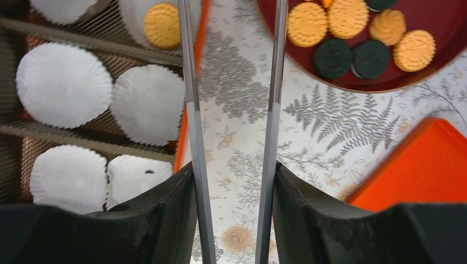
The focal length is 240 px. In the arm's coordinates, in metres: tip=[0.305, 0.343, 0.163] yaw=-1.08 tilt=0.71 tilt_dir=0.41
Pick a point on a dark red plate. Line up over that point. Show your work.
Dark red plate: at (435, 16)
Going straight down, the gripper lands at: (228, 128)
Error right in the image: about 0.258 m
Error up in the image: about 0.137 m
Image right, in the arm's axes = (cos(yaw), sin(yaw)) = (cos(-1.08), sin(-1.08)) = (0.471, -0.882)
Image up, in the arm's axes = (-sin(yaw), cos(yaw)) = (0.882, 0.471)
Move = error right * image right + error up * image up = 0.258 * (0.471, -0.882) + 0.137 * (0.882, 0.471) = (0.242, -0.163) m
New position = tip + move = (0.305, 0.343) + (0.242, -0.163) = (0.547, 0.180) m
Distance to move = sqrt(0.242^2 + (-0.163)^2) = 0.292 m
Lined up already (within 0.02 m)? 0.292 >= 0.02, so no
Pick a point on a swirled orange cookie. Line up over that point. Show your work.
Swirled orange cookie: at (388, 28)
Going straight down, the gripper lands at: (228, 128)
Error right in the image: about 0.189 m
Error up in the image: about 0.118 m
Image right, in the arm's axes = (cos(yaw), sin(yaw)) = (cos(-1.08), sin(-1.08)) = (0.471, -0.882)
Image up, in the arm's axes = (-sin(yaw), cos(yaw)) = (0.882, 0.471)
Move = error right * image right + error up * image up = 0.189 * (0.471, -0.882) + 0.118 * (0.882, 0.471) = (0.193, -0.111) m
New position = tip + move = (0.305, 0.343) + (0.193, -0.111) = (0.498, 0.232) m
Distance to move = sqrt(0.193^2 + (-0.111)^2) = 0.223 m
Lined up already (within 0.02 m)? 0.223 >= 0.02, so no
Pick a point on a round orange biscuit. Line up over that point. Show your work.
Round orange biscuit: at (161, 26)
Going straight down, the gripper lands at: (228, 128)
Error right in the image: about -0.072 m
Error up in the image: about 0.118 m
Image right, in the arm's axes = (cos(yaw), sin(yaw)) = (cos(-1.08), sin(-1.08)) = (0.471, -0.882)
Image up, in the arm's axes = (-sin(yaw), cos(yaw)) = (0.882, 0.471)
Move = error right * image right + error up * image up = -0.072 * (0.471, -0.882) + 0.118 * (0.882, 0.471) = (0.070, 0.119) m
New position = tip + move = (0.305, 0.343) + (0.070, 0.119) = (0.375, 0.462) m
Distance to move = sqrt(0.070^2 + 0.119^2) = 0.138 m
Lined up already (within 0.02 m)? 0.138 >= 0.02, so no
